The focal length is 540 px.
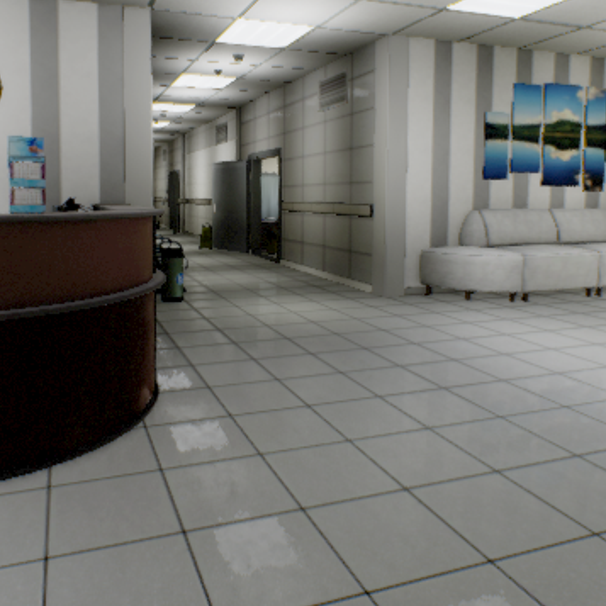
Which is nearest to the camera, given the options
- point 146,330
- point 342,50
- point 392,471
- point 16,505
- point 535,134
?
point 16,505

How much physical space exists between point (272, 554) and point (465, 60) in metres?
6.83

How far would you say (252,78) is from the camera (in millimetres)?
8826

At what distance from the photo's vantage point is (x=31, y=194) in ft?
17.0

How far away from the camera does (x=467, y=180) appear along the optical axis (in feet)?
24.4

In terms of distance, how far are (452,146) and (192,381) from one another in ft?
16.7

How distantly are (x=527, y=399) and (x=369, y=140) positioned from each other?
4.43m

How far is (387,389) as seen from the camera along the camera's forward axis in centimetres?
385

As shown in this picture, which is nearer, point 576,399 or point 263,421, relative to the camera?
point 263,421

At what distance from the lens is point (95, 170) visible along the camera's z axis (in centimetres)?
541

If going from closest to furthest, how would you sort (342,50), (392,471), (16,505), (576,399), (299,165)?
(16,505)
(392,471)
(576,399)
(342,50)
(299,165)

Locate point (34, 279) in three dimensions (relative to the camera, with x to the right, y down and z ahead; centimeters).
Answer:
(-124, -11, 239)

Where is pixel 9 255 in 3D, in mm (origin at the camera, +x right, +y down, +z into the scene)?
(-1321, -215, 2292)

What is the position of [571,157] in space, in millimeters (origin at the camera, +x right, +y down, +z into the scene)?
(3791, -2152, 8072)

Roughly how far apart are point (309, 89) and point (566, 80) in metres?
3.70

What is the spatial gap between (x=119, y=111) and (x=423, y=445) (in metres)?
4.43

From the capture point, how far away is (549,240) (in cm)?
782

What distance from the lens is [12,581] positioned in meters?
1.87

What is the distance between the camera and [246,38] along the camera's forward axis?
6.46m

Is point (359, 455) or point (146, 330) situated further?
point (146, 330)

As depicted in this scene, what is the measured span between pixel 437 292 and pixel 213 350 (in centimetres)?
389

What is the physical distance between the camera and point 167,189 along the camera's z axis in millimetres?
20203

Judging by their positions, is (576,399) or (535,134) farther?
(535,134)
